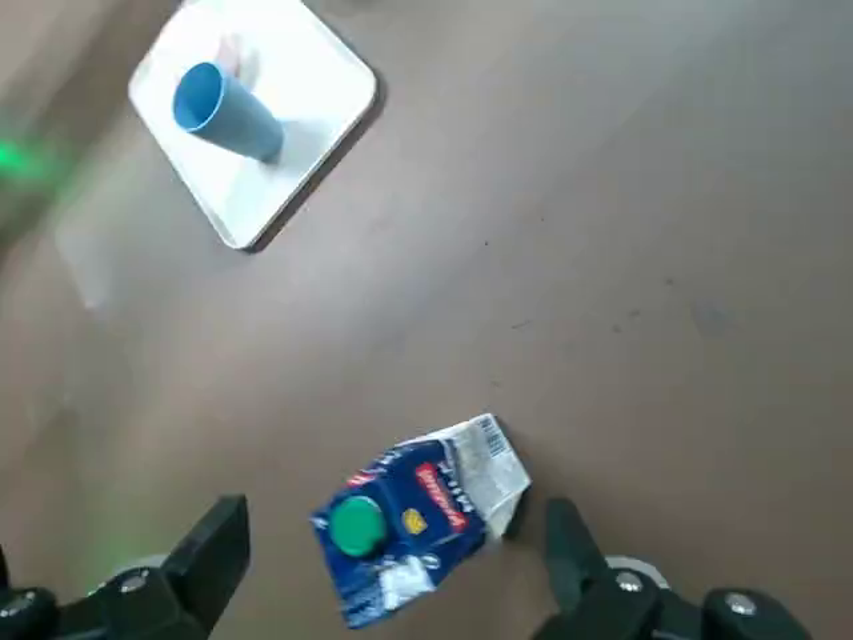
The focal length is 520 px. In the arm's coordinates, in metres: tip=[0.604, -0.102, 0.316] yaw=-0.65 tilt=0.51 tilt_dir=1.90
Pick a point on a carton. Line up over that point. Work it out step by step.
Carton: pixel (420, 514)
Going straight down, the gripper lands at: (575, 438)
Offset right in the picture: about -0.062 m
Offset up in the picture: about -0.034 m
Picture right, in the arm's axes = (cos(yaw), sin(yaw)) = (cos(-0.65), sin(-0.65)) = (0.796, -0.605)
Picture up, in the arm's axes = (-sin(yaw), cos(yaw)) = (0.605, 0.796)
Move = offset right * picture right + offset up * picture up = -0.062 * (0.796, -0.605) + (-0.034) * (0.605, 0.796) = (-0.070, 0.010) m
Goal = tip + move = (0.604, -0.102) + (-0.070, 0.010) = (0.534, -0.092) m
Length of the move = sqrt((-0.070)^2 + 0.010^2) = 0.071 m
Lined up to begin with (within 0.02 m)? 0.071 >= 0.02, so no
